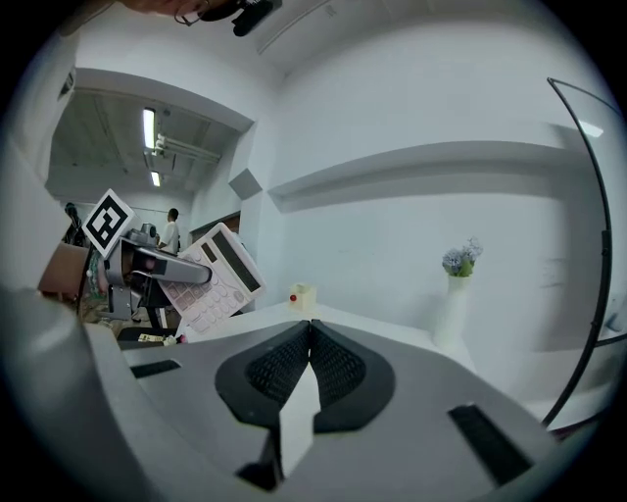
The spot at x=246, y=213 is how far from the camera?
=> 1215 millimeters.
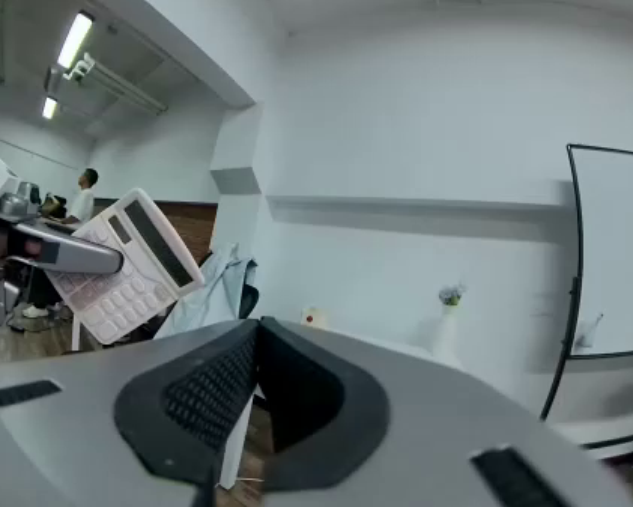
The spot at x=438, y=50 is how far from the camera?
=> 1091 millimeters.
